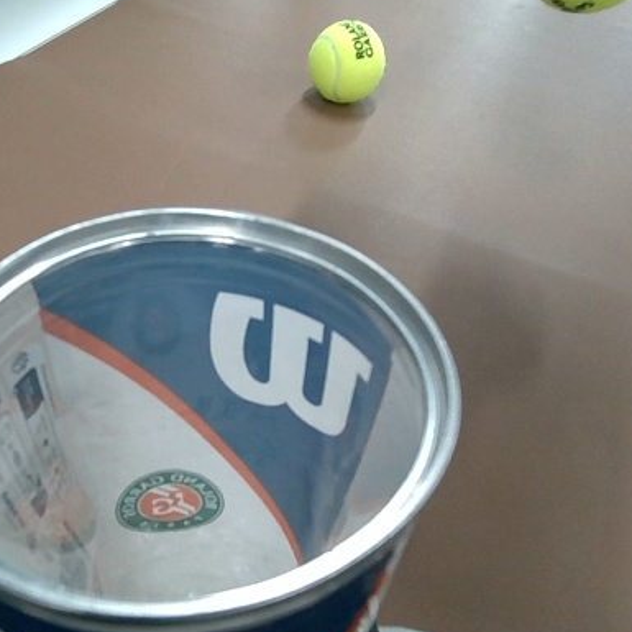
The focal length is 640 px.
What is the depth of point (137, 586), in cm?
17.9
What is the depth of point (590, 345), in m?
0.398
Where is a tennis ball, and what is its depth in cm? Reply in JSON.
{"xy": [347, 54], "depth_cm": 54.0}
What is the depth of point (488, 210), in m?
0.486
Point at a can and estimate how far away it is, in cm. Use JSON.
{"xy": [176, 429], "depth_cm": 16.1}
